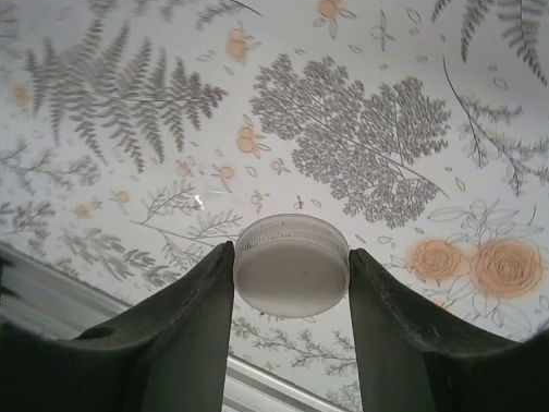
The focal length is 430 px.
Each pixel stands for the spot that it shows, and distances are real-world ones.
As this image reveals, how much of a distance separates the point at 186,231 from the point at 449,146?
188 mm

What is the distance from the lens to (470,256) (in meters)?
0.256

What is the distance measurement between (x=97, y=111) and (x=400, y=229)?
22.6 cm

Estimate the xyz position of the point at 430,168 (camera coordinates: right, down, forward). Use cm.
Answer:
(9.3, -2.2, 24.9)

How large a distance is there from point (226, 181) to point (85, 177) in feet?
0.383

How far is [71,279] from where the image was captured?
14.50 inches

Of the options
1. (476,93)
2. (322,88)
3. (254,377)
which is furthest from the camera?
(254,377)

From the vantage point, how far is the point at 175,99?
28.9cm

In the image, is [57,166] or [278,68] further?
[57,166]

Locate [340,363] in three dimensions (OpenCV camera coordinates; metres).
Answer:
(0.048, 0.113, 0.308)

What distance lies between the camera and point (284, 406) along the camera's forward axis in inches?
13.21

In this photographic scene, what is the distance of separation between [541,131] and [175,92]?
0.732ft

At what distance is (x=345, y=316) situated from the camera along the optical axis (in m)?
0.295

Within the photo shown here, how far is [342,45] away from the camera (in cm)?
24.5

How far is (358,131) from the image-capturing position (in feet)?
0.840

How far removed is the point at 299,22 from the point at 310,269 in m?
0.169

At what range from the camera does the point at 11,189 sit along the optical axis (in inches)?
14.17

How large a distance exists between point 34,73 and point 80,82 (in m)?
0.040

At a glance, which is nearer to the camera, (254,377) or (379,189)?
(379,189)

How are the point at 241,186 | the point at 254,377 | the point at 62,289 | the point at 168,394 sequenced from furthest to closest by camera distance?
the point at 62,289
the point at 254,377
the point at 241,186
the point at 168,394

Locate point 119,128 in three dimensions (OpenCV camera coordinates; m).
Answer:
(-0.110, -0.055, 0.309)

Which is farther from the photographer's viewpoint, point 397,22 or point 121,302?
point 121,302

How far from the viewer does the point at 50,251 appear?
0.366 metres
